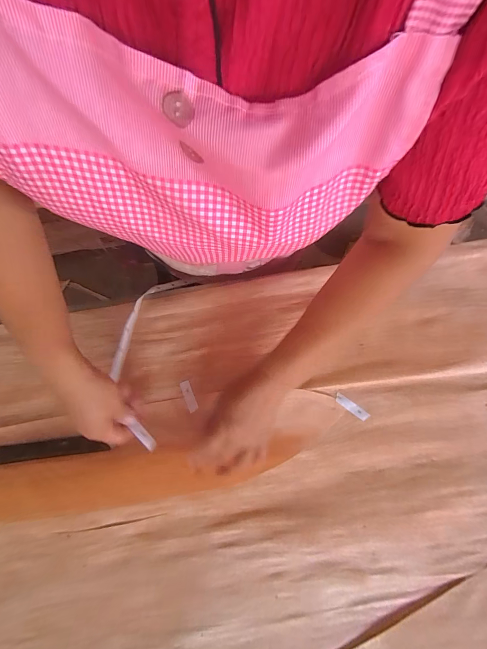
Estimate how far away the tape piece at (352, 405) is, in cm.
42.7
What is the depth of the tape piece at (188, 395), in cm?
43.0
